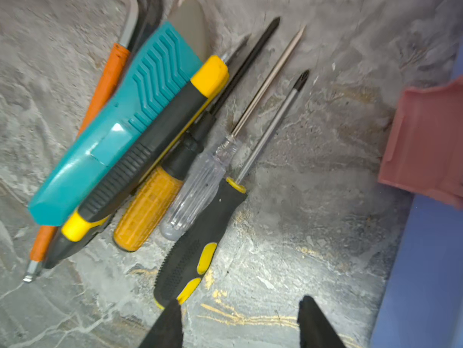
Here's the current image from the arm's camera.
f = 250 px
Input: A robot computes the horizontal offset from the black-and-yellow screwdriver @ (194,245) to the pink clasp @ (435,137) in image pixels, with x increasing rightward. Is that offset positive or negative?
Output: Positive.
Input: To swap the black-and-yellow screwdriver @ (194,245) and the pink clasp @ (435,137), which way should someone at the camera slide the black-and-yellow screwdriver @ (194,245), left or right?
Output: Right.
